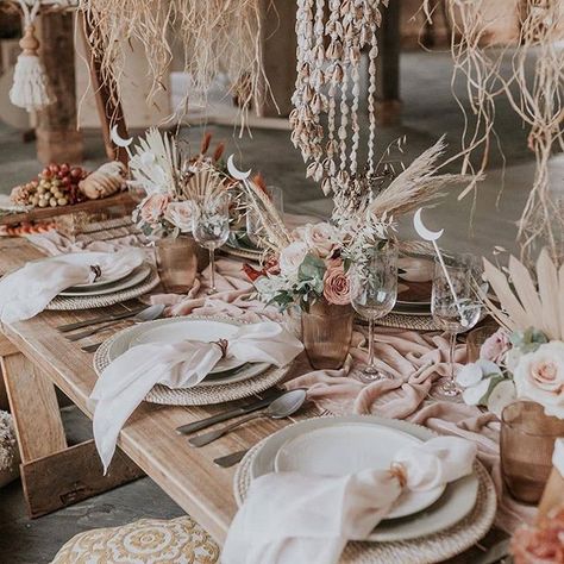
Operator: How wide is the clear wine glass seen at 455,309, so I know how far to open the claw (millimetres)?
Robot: approximately 71 mm
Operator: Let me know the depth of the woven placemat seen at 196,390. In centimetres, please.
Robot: approximately 196.8 cm
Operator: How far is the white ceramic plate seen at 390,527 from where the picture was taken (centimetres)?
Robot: approximately 160.2 cm
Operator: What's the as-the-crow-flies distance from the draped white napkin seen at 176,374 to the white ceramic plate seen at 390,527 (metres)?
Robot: approximately 0.475 m
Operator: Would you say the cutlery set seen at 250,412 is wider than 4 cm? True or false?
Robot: true
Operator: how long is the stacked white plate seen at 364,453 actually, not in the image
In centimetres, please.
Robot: approximately 27.5 cm
